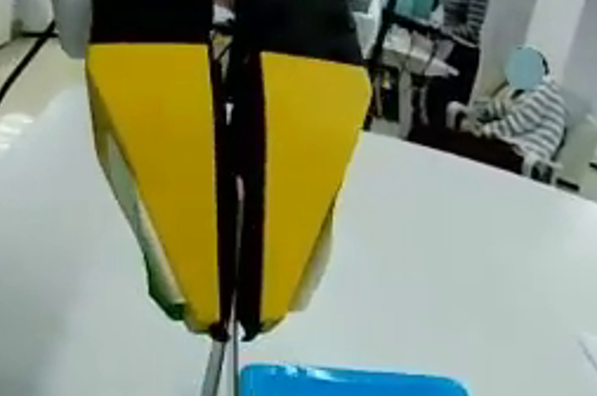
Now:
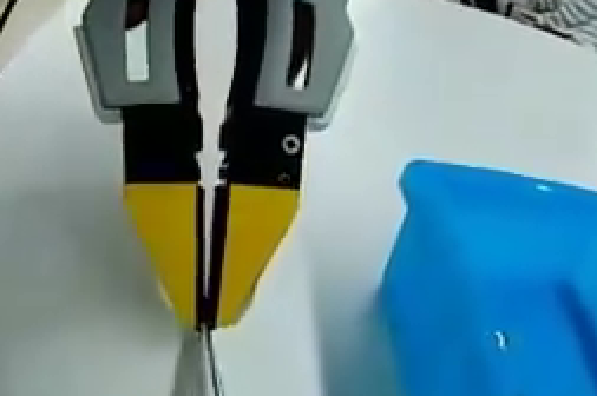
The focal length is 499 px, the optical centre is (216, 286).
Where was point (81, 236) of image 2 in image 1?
[6, 389]
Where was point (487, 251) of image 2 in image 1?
out of view
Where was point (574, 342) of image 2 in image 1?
out of view
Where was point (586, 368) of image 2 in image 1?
out of view
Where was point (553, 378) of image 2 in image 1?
out of view
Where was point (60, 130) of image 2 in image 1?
out of view
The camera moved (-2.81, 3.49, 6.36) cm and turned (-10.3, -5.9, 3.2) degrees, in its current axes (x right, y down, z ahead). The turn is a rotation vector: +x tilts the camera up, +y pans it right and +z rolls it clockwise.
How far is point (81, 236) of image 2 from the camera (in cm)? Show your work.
Same point in image 1: (6, 389)
Lens distortion: too large to triangulate
Depth by eye ≈ 19.6 cm
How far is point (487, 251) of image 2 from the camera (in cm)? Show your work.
Same point in image 1: out of view, so can't triangulate
Depth by eye ≈ 17.7 cm
